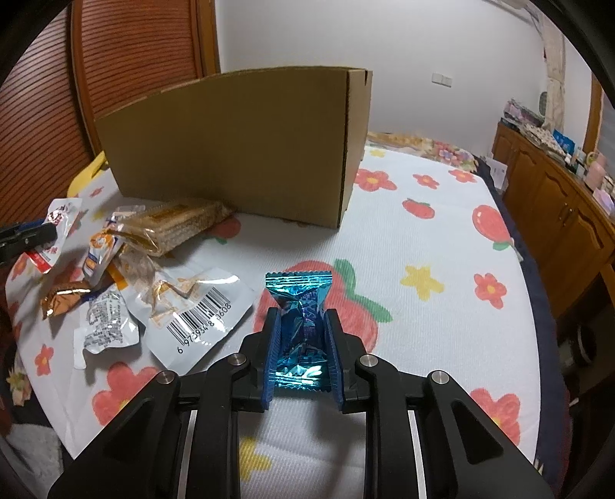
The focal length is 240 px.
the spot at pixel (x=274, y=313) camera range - 10.8cm
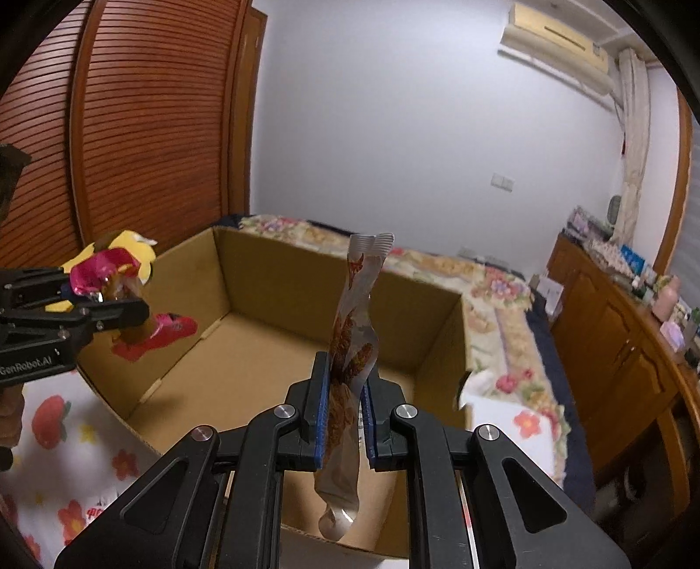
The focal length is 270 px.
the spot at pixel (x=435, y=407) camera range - 19.4cm
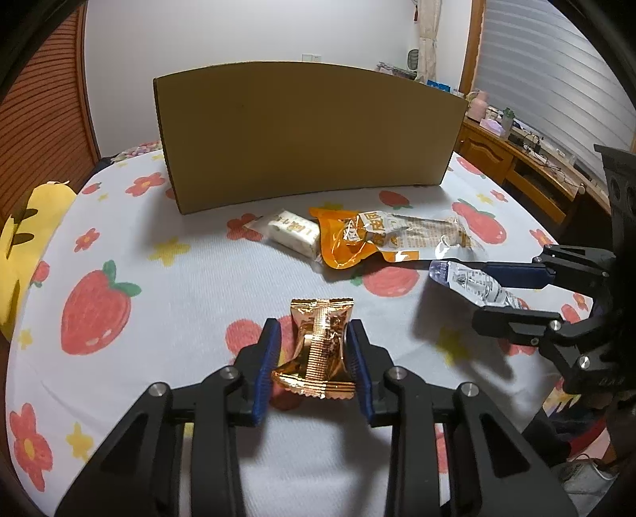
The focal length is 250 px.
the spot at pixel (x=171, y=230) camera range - 17.8cm
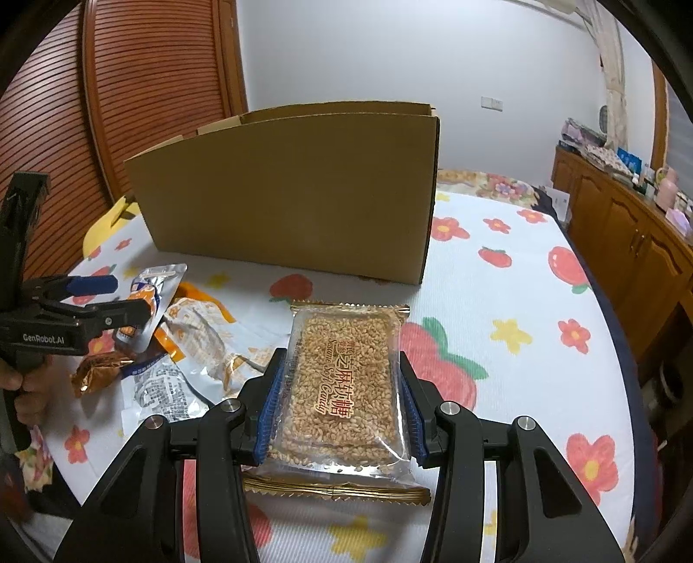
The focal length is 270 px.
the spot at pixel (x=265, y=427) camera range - 7.1cm
